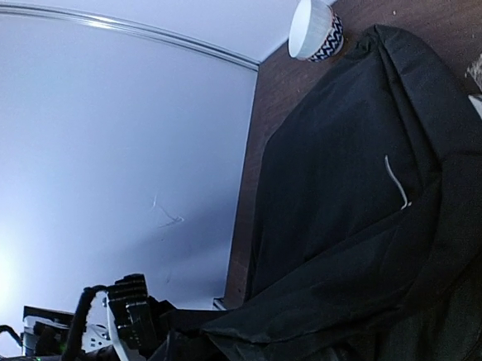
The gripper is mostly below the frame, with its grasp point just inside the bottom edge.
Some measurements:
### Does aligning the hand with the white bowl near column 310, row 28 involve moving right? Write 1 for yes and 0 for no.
1

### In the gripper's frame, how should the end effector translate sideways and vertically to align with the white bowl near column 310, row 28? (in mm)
The gripper should go 94 mm to the right and 179 mm up.

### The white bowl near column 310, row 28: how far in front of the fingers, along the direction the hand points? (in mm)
399 mm ahead.

